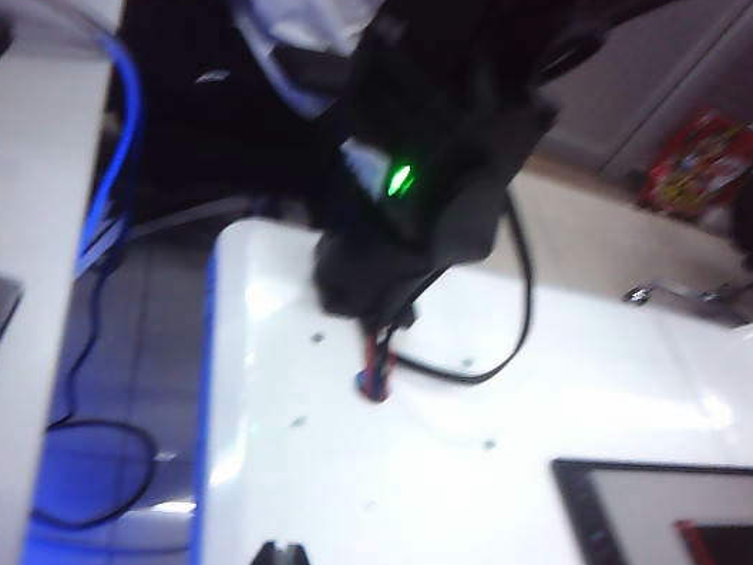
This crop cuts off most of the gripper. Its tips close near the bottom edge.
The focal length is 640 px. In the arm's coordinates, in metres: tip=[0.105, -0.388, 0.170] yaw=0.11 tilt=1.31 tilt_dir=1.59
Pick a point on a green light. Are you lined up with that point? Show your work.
Green light: at (399, 178)
Where the gripper would land if lowered straight down: below the image
Gap right in the image ≈ 0.047 m
Gap up in the image ≈ 0.180 m
Image right, in the arm's axes = (cos(yaw), sin(yaw)) = (cos(0.11), sin(0.11)) = (0.994, 0.110)
Image up, in the arm's axes = (-sin(yaw), cos(yaw)) = (-0.110, 0.994)
Move = gap right · image right + gap up · image up = 0.047 · (0.994, 0.110) + 0.180 · (-0.110, 0.994) = (0.027, 0.184) m
New position = tip + move = (0.105, -0.388) + (0.027, 0.184) = (0.132, -0.204) m
Distance to move = √(0.027² + 0.184²) = 0.186 m
Lined up (within 0.02 m)? 0.186 ≥ 0.02, so no
